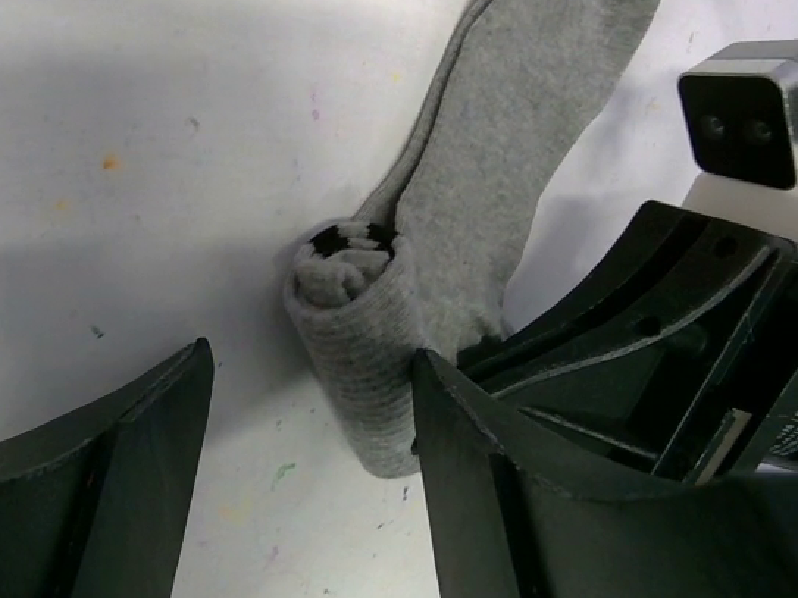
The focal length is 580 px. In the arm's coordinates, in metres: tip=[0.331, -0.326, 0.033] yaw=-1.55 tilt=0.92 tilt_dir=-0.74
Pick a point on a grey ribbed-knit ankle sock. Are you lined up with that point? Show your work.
Grey ribbed-knit ankle sock: at (526, 96)
Going straight down, the gripper lands at: (262, 336)
Error right in the picture ≈ 0.109 m
Error up in the picture ≈ 0.070 m
Picture right, in the arm's axes = (cos(yaw), sin(yaw)) = (cos(-1.55), sin(-1.55)) = (0.021, -1.000)
Picture up, in the arm's axes = (-sin(yaw), cos(yaw)) = (1.000, 0.021)
Move = error right · picture right + error up · picture up = 0.109 · (0.021, -1.000) + 0.070 · (1.000, 0.021) = (0.072, -0.108) m
New position = tip + move = (0.331, -0.326) + (0.072, -0.108) = (0.403, -0.434) m
Distance to move = √(0.072² + (-0.108)²) = 0.130 m
Lined up (within 0.02 m)? 0.130 ≥ 0.02, so no
